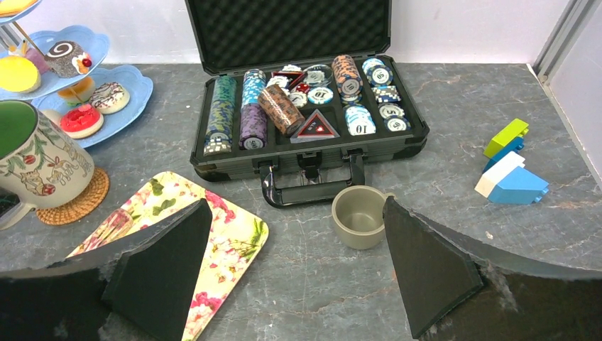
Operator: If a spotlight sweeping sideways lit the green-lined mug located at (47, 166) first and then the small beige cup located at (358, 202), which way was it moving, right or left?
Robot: Right.
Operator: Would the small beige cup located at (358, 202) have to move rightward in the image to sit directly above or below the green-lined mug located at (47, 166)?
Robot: No.
